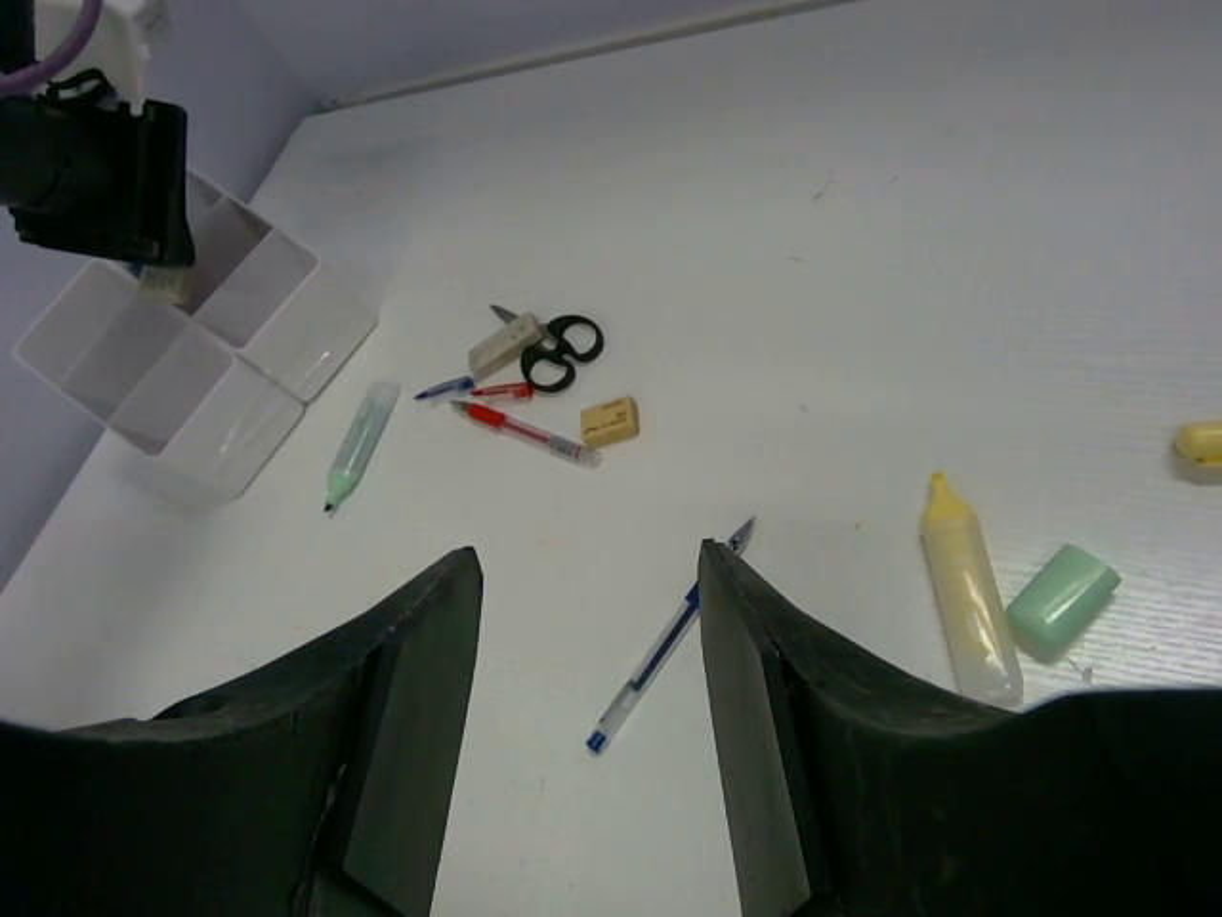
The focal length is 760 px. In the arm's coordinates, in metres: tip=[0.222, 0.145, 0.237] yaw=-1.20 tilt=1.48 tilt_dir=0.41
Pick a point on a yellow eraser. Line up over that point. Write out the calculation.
Yellow eraser: at (613, 421)
Where the gripper would land: (827, 775)
Error right in the image ≈ -0.086 m
Error up in the image ≈ 0.200 m
Image right, in the arm's axes = (cos(yaw), sin(yaw)) = (cos(-1.20), sin(-1.20)) = (0.362, -0.932)
Image up, in the arm's axes = (-sin(yaw), cos(yaw)) = (0.932, 0.362)
Move = error right × image right + error up × image up = -0.086 × (0.362, -0.932) + 0.200 × (0.932, 0.362) = (0.155, 0.153) m
Goal = tip + move = (0.222, 0.145) + (0.155, 0.153) = (0.377, 0.298) m
Length of the move = √(0.155² + 0.153²) = 0.218 m
Already lined up (within 0.02 m)? 0.218 ≥ 0.02, so no
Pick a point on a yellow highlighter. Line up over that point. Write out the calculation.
Yellow highlighter: at (965, 587)
Where the gripper would land: (827, 775)
Error right in the image ≈ 0.071 m
Error up in the image ≈ 0.065 m
Image right, in the arm's axes = (cos(yaw), sin(yaw)) = (cos(-1.20), sin(-1.20)) = (0.362, -0.932)
Image up, in the arm's axes = (-sin(yaw), cos(yaw)) = (0.932, 0.362)
Move = error right × image right + error up × image up = 0.071 × (0.362, -0.932) + 0.065 × (0.932, 0.362) = (0.086, -0.043) m
Goal = tip + move = (0.222, 0.145) + (0.086, -0.043) = (0.308, 0.102) m
Length of the move = √(0.086² + (-0.043)²) = 0.096 m
Already lined up (within 0.02 m)? 0.096 ≥ 0.02, so no
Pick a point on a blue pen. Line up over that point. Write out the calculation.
Blue pen: at (634, 688)
Where the gripper would land: (827, 775)
Error right in the image ≈ -0.085 m
Error up in the image ≈ 0.048 m
Image right, in the arm's axes = (cos(yaw), sin(yaw)) = (cos(-1.20), sin(-1.20)) = (0.362, -0.932)
Image up, in the arm's axes = (-sin(yaw), cos(yaw)) = (0.932, 0.362)
Move = error right × image right + error up × image up = -0.085 × (0.362, -0.932) + 0.048 × (0.932, 0.362) = (0.014, 0.097) m
Goal = tip + move = (0.222, 0.145) + (0.014, 0.097) = (0.236, 0.242) m
Length of the move = √(0.014² + 0.097²) = 0.098 m
Already lined up (within 0.02 m)? 0.098 ≥ 0.02, so no
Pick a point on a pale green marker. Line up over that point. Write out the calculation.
Pale green marker: at (363, 438)
Where the gripper would land: (827, 775)
Error right in the image ≈ -0.280 m
Error up in the image ≈ 0.248 m
Image right, in the arm's axes = (cos(yaw), sin(yaw)) = (cos(-1.20), sin(-1.20)) = (0.362, -0.932)
Image up, in the arm's axes = (-sin(yaw), cos(yaw)) = (0.932, 0.362)
Move = error right × image right + error up × image up = -0.280 × (0.362, -0.932) + 0.248 × (0.932, 0.362) = (0.130, 0.351) m
Goal = tip + move = (0.222, 0.145) + (0.130, 0.351) = (0.352, 0.496) m
Length of the move = √(0.130² + 0.351²) = 0.374 m
Already lined up (within 0.02 m)? 0.374 ≥ 0.02, so no
